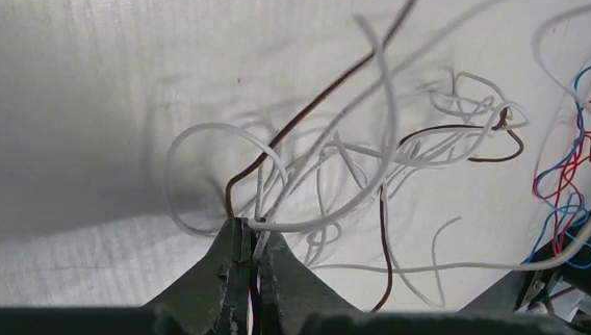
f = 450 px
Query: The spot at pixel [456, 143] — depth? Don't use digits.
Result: two hundred forty-six millimetres
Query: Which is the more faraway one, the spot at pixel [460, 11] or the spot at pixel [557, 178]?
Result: the spot at pixel [557, 178]
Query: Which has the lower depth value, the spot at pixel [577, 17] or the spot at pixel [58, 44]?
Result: the spot at pixel [58, 44]
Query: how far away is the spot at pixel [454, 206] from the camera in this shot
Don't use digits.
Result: two hundred eighty-six millimetres
